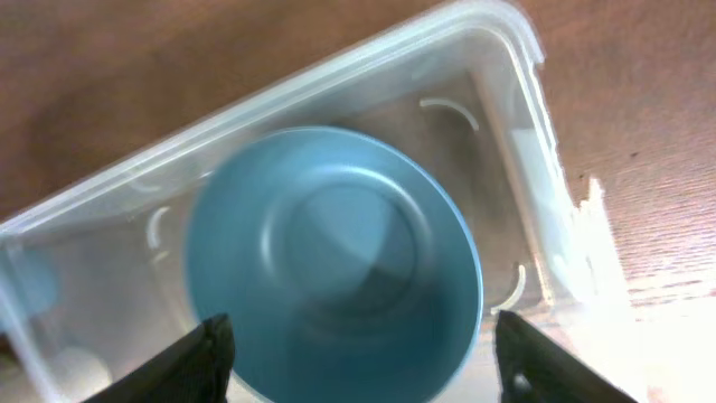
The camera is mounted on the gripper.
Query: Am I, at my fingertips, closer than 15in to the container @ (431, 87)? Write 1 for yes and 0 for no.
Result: 1
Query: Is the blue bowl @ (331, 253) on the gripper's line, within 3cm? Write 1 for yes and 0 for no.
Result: 0
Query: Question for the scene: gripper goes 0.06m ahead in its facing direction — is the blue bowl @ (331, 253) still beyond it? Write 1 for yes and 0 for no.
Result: 1
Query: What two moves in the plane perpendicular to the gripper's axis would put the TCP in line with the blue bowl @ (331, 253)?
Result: 0.7in to the left; 2.5in down
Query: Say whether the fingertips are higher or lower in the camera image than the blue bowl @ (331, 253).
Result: lower
